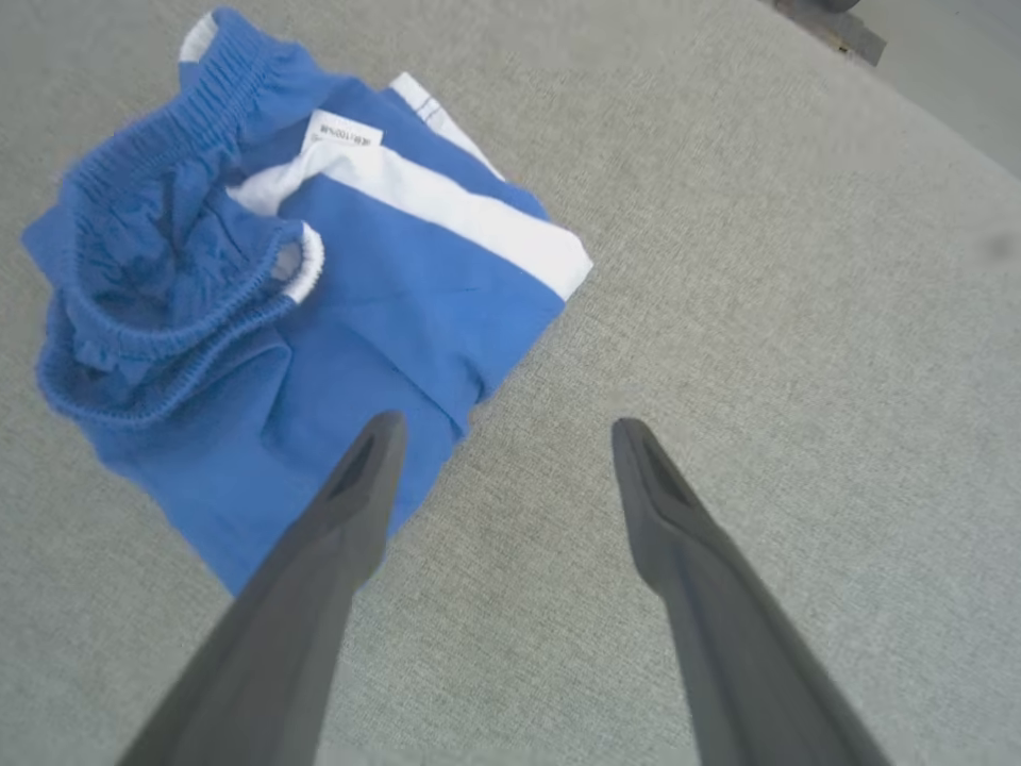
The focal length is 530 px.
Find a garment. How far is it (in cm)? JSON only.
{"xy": [311, 283], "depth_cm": 16.6}
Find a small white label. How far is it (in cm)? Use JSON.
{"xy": [330, 126], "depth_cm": 17.4}
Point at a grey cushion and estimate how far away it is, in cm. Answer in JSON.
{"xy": [877, 344], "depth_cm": 22.2}
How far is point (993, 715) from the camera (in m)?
0.208
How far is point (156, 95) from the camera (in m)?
0.205
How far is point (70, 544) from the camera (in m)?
0.188
